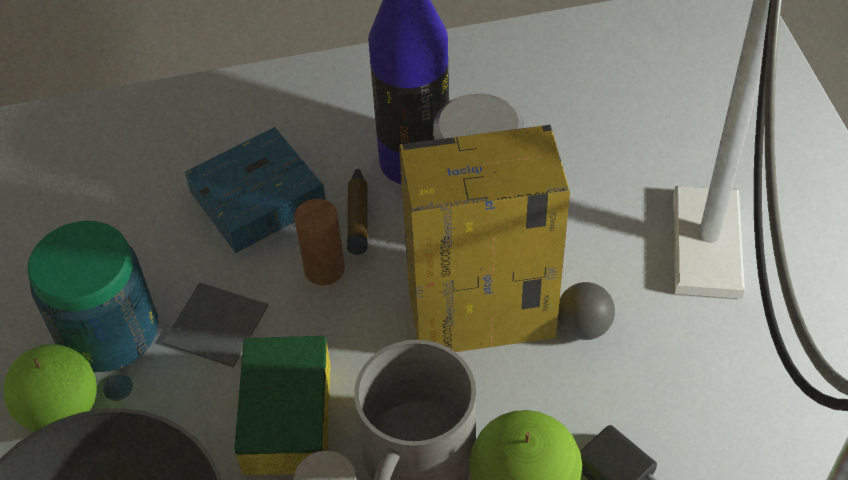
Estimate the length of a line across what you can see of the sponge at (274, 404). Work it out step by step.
Real span ≈ 6.3 cm
Edge pixels: (238, 403), (328, 407)
Span in the image = √((328 − 238)² + (407 − 403)²) = 90 px
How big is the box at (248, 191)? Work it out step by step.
Real span ≈ 8.8 cm
Edge pixels: (207, 214), (304, 162)
Span in the image = √((304 − 207)² + (214 − 162)²) = 110 px
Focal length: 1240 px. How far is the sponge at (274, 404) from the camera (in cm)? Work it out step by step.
Depth = focal length × real span / span in the image = 1240 × 6.3 / 90 = 86.8 cm
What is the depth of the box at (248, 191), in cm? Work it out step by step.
Depth = focal length × real span / span in the image = 1240 × 8.8 / 110 = 99.2 cm
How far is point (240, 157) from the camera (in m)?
1.02
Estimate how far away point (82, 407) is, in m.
0.87
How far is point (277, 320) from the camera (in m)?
0.95
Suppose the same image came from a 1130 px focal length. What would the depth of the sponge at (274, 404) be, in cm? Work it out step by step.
Depth = focal length × real span / span in the image = 1130 × 6.3 / 90 = 79.1 cm
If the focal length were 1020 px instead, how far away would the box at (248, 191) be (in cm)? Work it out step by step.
Depth = focal length × real span / span in the image = 1020 × 8.8 / 110 = 81.6 cm
